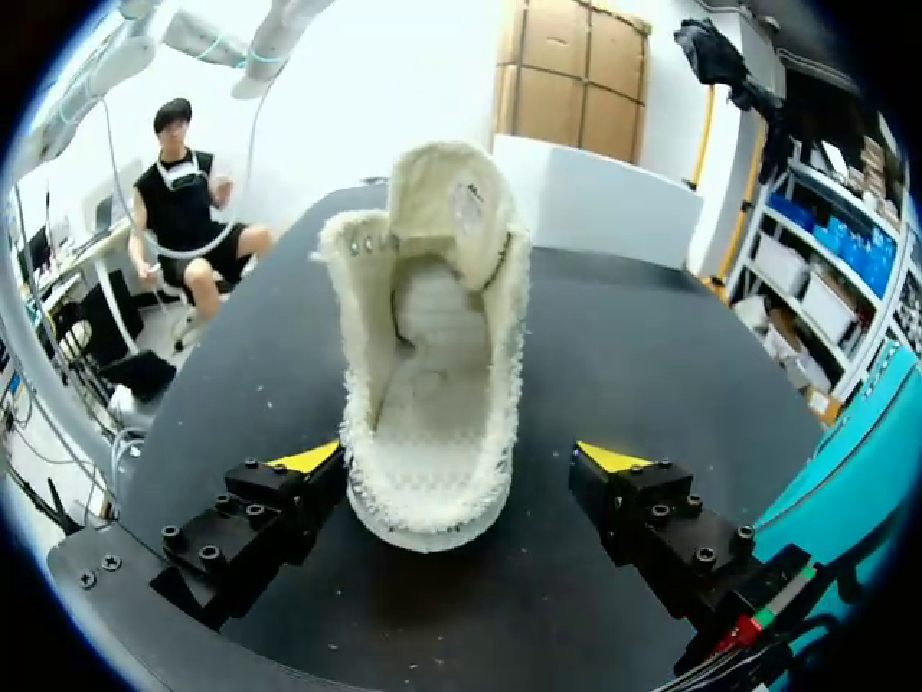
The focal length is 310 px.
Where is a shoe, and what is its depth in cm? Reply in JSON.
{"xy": [432, 361], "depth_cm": 18.4}
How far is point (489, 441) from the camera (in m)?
0.109
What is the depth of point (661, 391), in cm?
19.9
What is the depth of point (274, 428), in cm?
14.9
